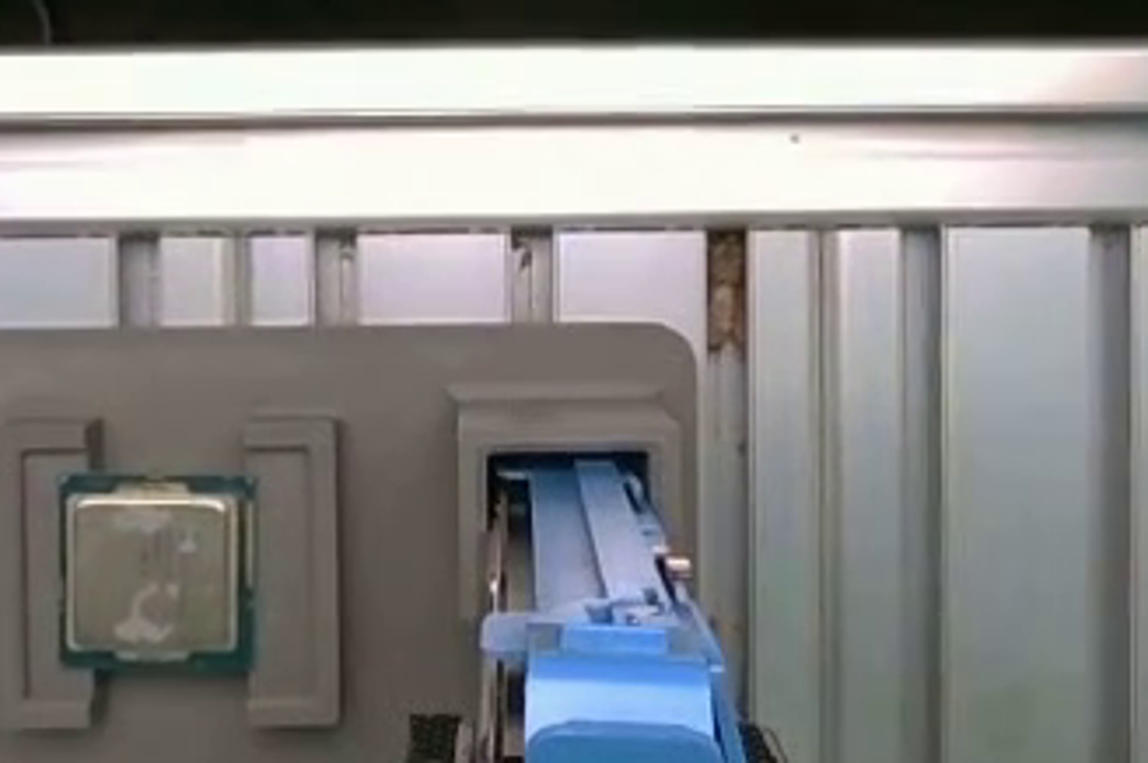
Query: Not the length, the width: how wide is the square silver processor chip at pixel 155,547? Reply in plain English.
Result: A grasp on the square silver processor chip at pixel 155,547 requires a jaw opening of about 1.3 in.
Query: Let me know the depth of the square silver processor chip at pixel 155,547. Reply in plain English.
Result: Seen from the camera, the square silver processor chip at pixel 155,547 lies at a depth of 10.3 in.
